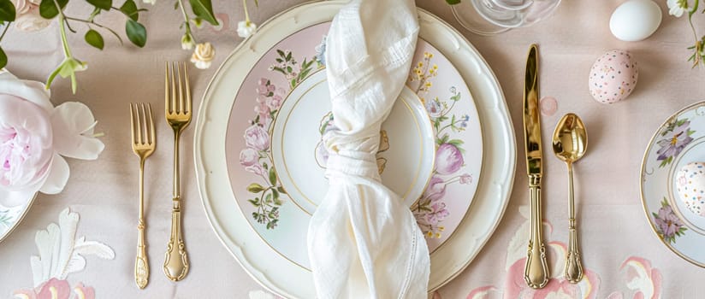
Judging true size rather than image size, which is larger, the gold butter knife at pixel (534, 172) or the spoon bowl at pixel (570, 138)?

the gold butter knife

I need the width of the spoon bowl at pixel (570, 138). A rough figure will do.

roughly 3 centimeters

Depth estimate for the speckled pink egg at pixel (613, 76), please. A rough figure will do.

roughly 63 centimeters

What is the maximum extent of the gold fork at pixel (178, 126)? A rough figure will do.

roughly 21 centimeters

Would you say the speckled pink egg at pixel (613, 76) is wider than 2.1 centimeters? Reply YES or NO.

YES

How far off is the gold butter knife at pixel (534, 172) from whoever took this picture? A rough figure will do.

roughly 64 centimeters

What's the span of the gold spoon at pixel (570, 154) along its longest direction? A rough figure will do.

roughly 17 centimeters

